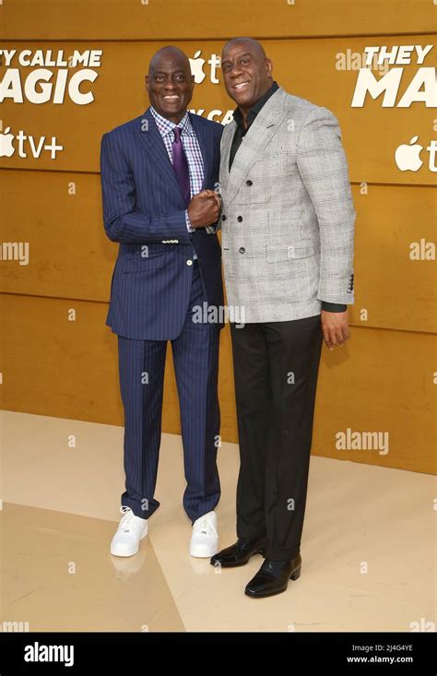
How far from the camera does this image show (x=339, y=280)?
2.56 meters

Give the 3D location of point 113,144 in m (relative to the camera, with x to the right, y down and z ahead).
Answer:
(-0.32, -0.59, 2.83)

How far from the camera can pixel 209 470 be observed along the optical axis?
312cm

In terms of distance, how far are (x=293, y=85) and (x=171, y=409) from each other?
152cm

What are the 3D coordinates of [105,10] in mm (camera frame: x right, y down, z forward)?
(-488, -1413, 4035)

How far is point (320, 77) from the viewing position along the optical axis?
11.9 feet

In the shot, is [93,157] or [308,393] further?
[93,157]

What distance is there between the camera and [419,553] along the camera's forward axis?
301 centimetres

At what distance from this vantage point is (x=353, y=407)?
12.6 ft

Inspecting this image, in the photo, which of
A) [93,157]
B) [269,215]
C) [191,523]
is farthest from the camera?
[93,157]

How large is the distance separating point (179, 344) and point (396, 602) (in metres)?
1.02

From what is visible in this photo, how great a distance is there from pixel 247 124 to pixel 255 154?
0.36 feet

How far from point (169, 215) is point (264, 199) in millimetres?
334

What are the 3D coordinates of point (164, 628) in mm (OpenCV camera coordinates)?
(-147, 792, 2549)

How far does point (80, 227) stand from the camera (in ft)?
13.9

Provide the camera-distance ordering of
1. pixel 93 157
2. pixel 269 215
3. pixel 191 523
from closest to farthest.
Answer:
pixel 269 215 < pixel 191 523 < pixel 93 157

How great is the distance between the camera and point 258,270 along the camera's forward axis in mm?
2645

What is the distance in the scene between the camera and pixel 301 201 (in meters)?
2.59

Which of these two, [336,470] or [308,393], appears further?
[336,470]

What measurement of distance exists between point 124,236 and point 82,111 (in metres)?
1.53

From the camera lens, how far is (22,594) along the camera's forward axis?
2730mm

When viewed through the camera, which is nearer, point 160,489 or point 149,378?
point 149,378

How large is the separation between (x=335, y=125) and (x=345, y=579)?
1.34 m
